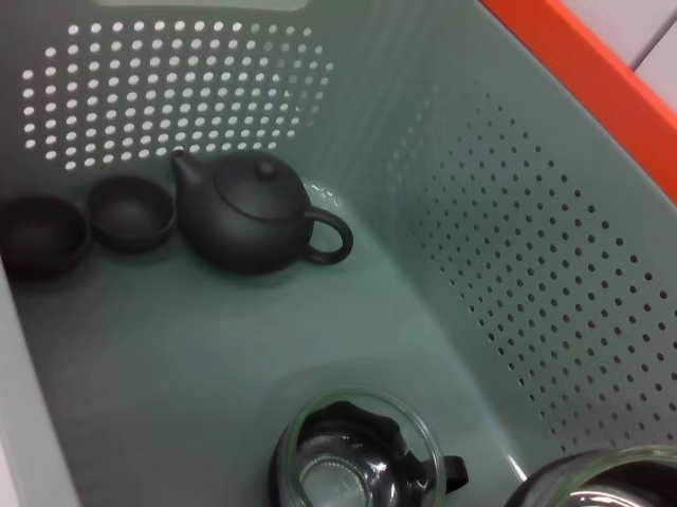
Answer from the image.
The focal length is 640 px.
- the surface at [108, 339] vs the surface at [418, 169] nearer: the surface at [108, 339]
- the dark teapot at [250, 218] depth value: 36.9 cm
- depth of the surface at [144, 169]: 39.0 cm
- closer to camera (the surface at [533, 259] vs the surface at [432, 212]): the surface at [533, 259]
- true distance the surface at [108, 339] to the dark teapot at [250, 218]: 10.2 cm
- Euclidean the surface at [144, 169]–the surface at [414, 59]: 17.5 cm
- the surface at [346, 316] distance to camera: 41.5 cm
